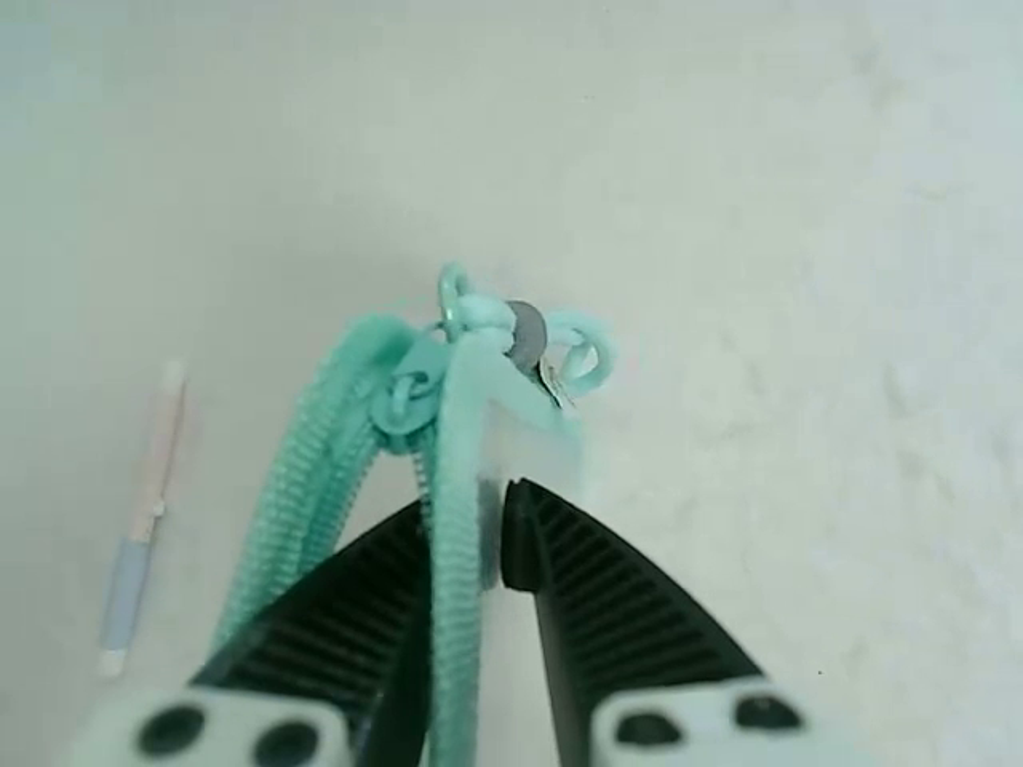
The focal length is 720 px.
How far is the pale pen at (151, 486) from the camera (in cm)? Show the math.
Actual size ≈ 13.8 cm
Edges: (105, 674), (182, 364)
Apparent size = sqrt((182 - 105)^2 + (674 - 364)^2) = 319 px
Depth = focal length * actual size / apparent size = 720 * 13.8 / 319 = 31.1 cm
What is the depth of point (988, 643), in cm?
25.4
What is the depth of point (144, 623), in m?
0.310
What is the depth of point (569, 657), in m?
0.095
